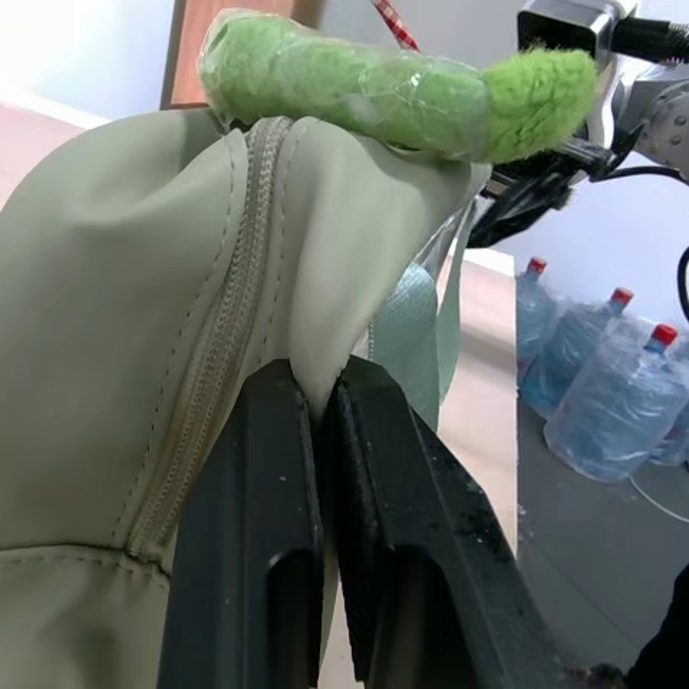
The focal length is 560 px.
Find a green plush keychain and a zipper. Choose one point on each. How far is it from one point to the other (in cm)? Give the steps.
Green plush keychain: pixel (266, 65), depth ≈ 11.2 cm
Zipper: pixel (208, 386), depth ≈ 10.3 cm
Gap across the image ≈ 6.5 cm
Depth gap = 11.2 - 10.3 = 0.9 cm
Straight-line distance = √(gap across the image² + depth gap²) = √(6.5² + 0.9²) = 6.6 cm
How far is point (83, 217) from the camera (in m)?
0.10
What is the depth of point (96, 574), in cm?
11.0
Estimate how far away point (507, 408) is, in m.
0.37
